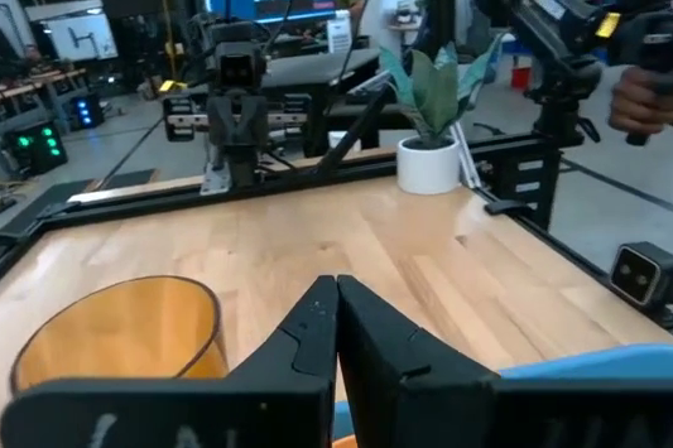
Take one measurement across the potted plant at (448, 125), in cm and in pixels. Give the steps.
Physical span ~ 21.5 cm
Edges: (440, 48), (455, 186)
Span in pixels = sqrt((455 - 440)**2 + (186 - 48)**2) = 139 px
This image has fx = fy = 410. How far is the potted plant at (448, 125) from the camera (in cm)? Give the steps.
Depth = focal length * physical span / span in pixels = 410 * 21.5 / 139 = 63.4 cm
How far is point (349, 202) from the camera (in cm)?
67.3
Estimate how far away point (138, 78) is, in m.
5.123
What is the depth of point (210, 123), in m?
0.488
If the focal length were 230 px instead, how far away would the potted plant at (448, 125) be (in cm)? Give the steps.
Depth = focal length * physical span / span in pixels = 230 * 21.5 / 139 = 35.6 cm
